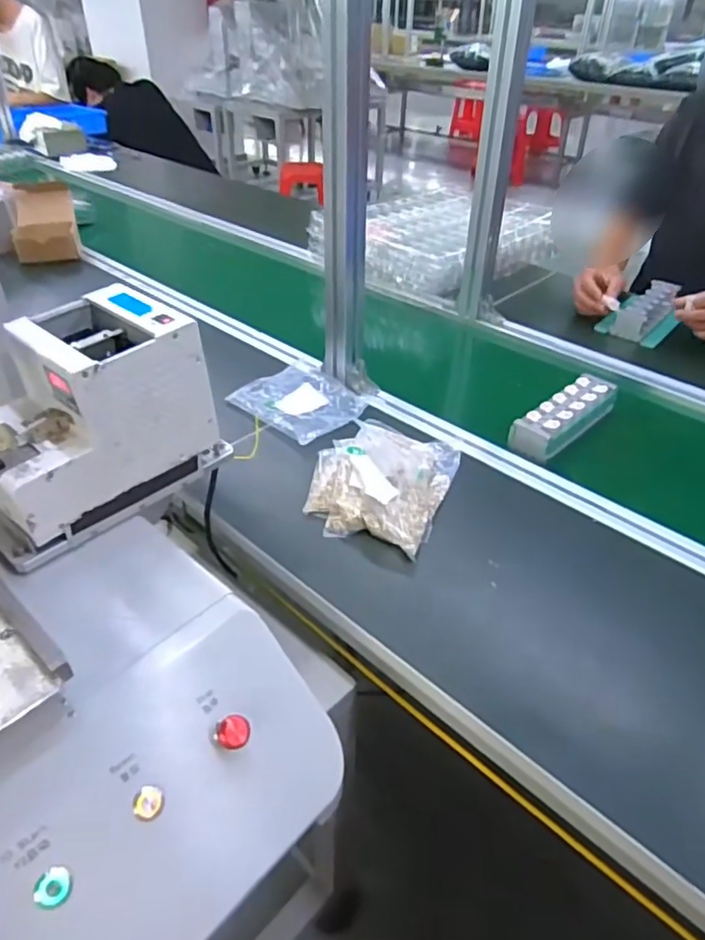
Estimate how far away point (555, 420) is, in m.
0.80
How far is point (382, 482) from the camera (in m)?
0.68
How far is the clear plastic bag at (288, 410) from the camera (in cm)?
85.4
